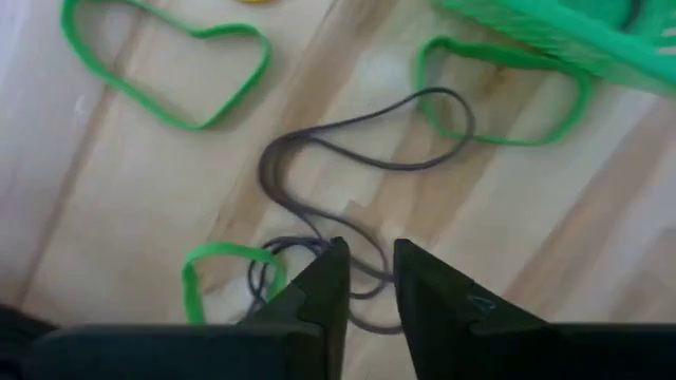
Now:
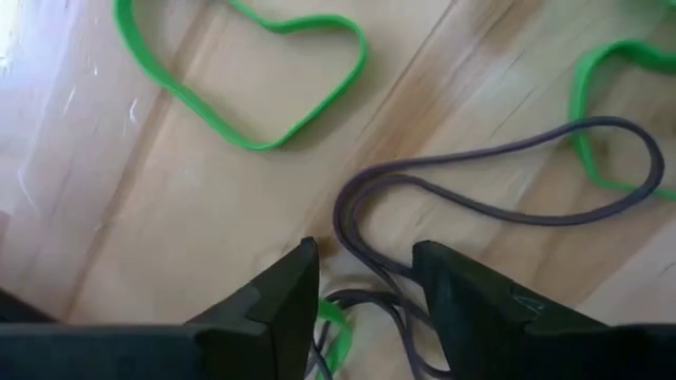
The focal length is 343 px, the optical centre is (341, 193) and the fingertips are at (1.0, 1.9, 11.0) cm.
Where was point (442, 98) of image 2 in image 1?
[330, 80]
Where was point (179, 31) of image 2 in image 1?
[118, 38]
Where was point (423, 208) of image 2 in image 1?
[328, 163]
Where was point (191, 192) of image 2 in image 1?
[138, 169]
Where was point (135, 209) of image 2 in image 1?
[88, 188]
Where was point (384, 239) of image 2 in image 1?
[301, 191]
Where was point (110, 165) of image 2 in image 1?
[59, 154]
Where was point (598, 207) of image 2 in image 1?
[444, 153]
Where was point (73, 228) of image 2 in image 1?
[25, 215]
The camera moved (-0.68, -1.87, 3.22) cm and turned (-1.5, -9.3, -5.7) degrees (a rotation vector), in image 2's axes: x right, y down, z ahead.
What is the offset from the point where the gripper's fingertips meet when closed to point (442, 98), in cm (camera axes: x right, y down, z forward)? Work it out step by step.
In image 1: (330, 80)
Lens distortion: small
Corrected for the turn = (330, 80) rotated by (1.5, 9.3, 5.7) degrees = (398, 71)
Shift in x = 398 - 442 = -44 px
Pixels from centre = 398 - 341 = 57 px
Depth = (focal length * move right - pixels from centre * move ahead) / shift = (343 * (-0.68) - 57 * 3.22) / (-44) = (-233.24 - 183.54) / (-44) = -416.78 / (-44) = 9.5 cm
Right of the camera = (x - centre x) * depth / focal length = (442 - 341) * 9.5 / 343 = 2.8 cm
Down from the camera = (y - centre y) * depth / focal length = (98 - 193) * 9.5 / 343 = -2.6 cm
Offset = (right, down, depth) - fingertips = (2.8, -2.6, 9.5) - (1.0, 1.9, 11.0) = (1.8, -4.5, -1.5) cm
Between the fingers? no
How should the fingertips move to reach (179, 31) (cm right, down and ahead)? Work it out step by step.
In image 1: (118, 38)
Lens distortion: small
Corrected for the turn = (118, 38) rotated by (1.5, 9.3, 5.7) degrees = (203, 23)
Shift in x = 203 - 179 = 24 px
Pixels from centre = 203 - 341 = -138 px
Depth = (focal length * move right - pixels from centre * move ahead) / shift = (343 * (-0.68) - (-138) * 3.22) / 24 = (-233.24 - (-444.36)) / 24 = 211.12 / 24 = 8.8 cm
Right of the camera = (x - centre x) * depth / focal length = (179 - 341) * 8.8 / 343 = -4.2 cm
Down from the camera = (y - centre y) * depth / focal length = (31 - 193) * 8.8 / 343 = -4.2 cm
Offset = (right, down, depth) - fingertips = (-4.2, -4.2, 8.8) - (1.0, 1.9, 11.0) = (-5.2, -6.1, -2.2) cm
Between the fingers? no
